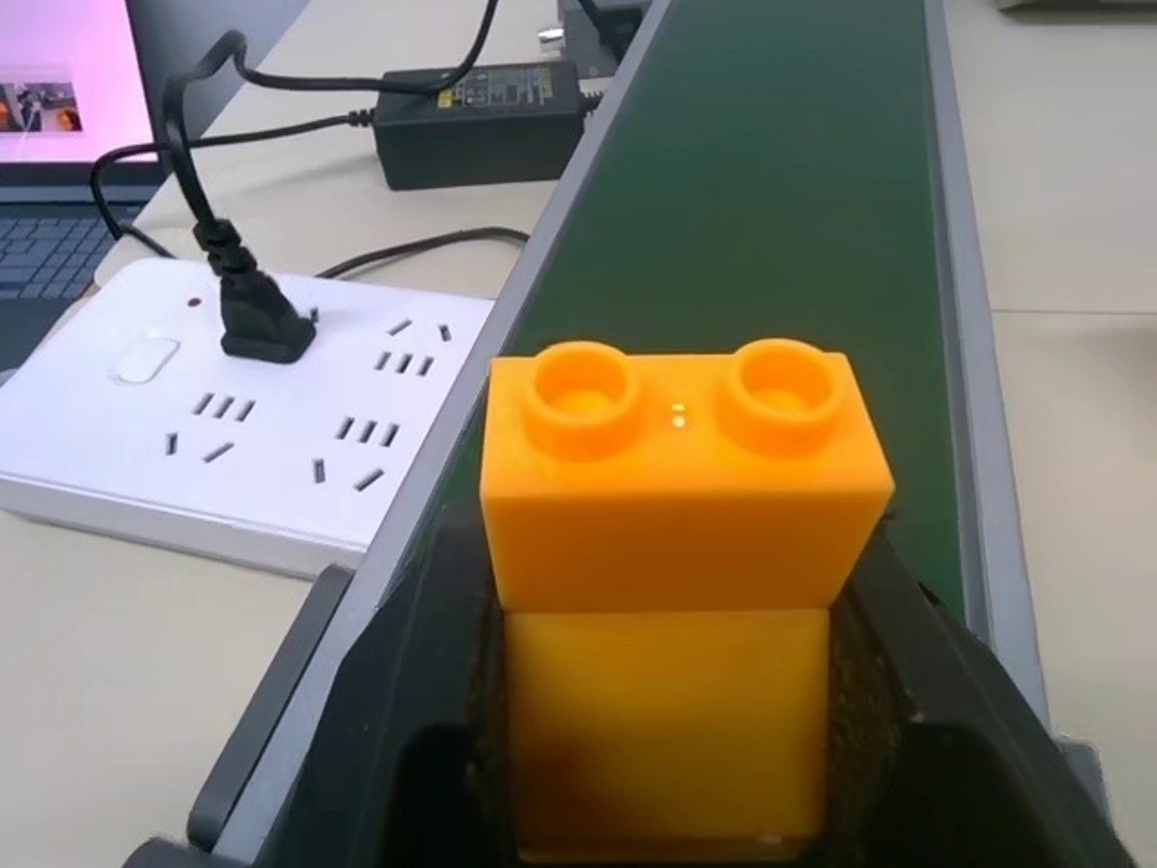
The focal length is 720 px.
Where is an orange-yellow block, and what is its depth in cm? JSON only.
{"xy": [657, 483], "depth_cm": 6.2}
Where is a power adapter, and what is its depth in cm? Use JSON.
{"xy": [508, 125], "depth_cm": 30.1}
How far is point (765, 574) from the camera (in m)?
0.07
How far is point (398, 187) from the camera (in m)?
0.32
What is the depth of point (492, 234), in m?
0.29
